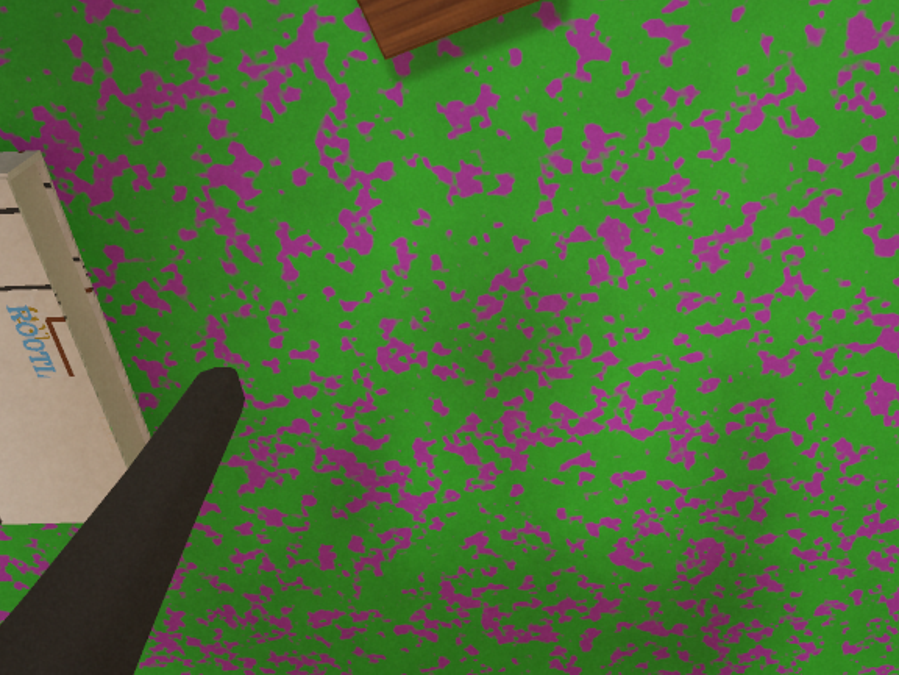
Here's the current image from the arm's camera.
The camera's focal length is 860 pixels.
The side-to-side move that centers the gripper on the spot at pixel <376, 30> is 2.0 in left.
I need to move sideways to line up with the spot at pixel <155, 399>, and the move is 5.4 in left.
